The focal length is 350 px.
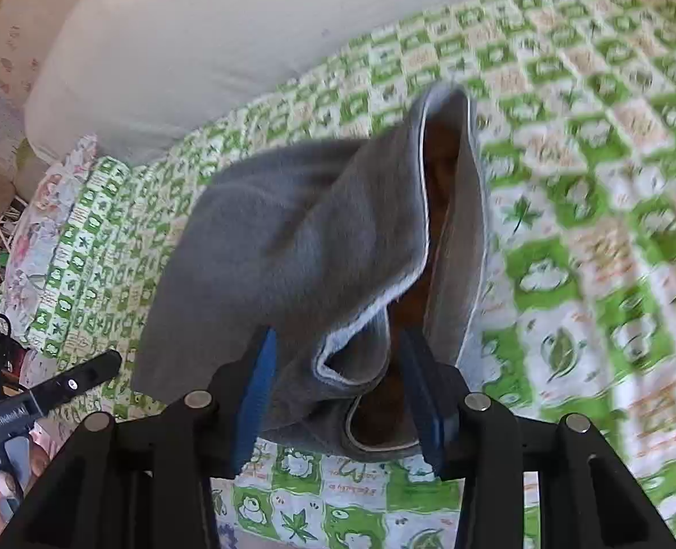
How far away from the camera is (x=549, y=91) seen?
0.227 m

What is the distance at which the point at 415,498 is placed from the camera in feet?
0.490

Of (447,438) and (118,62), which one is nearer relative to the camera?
(447,438)

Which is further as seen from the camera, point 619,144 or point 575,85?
point 575,85

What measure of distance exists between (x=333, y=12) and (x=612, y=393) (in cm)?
56.9

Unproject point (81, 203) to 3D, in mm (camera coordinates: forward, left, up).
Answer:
(616, 567, 142)

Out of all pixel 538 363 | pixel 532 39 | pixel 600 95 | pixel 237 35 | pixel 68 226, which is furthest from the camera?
pixel 68 226

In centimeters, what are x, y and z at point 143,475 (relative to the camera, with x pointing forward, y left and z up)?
(6.8, 4.8, -5.2)

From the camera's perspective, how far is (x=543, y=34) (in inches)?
10.10

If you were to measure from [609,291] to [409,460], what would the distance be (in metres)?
0.139

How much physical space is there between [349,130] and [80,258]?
62.7cm

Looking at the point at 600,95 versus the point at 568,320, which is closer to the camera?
the point at 568,320

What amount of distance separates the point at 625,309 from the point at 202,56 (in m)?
0.673

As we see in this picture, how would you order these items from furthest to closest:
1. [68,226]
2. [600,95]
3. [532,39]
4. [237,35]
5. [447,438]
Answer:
1. [68,226]
2. [237,35]
3. [532,39]
4. [600,95]
5. [447,438]

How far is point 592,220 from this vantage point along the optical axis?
0.172 m

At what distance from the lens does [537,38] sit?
0.849 feet

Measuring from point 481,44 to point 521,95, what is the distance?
4.32 inches

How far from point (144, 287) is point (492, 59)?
53.9cm

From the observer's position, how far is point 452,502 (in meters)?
0.138

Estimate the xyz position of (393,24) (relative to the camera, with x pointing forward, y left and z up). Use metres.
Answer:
(0.421, -0.084, 0.368)

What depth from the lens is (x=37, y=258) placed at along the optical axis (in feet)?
1.699

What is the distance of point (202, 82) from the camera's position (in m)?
0.552

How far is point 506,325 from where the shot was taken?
180mm
